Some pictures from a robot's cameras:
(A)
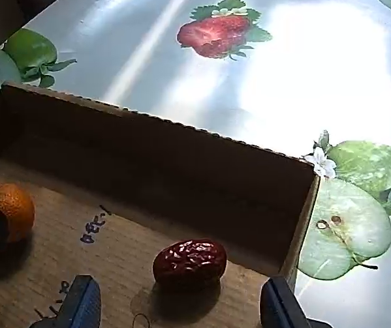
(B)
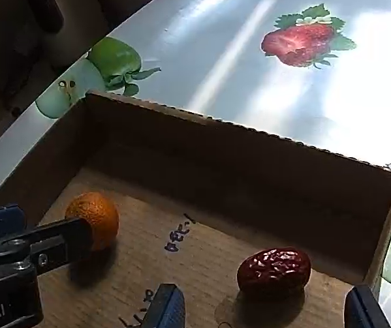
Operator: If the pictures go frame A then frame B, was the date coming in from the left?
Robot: yes
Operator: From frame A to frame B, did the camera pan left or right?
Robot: left
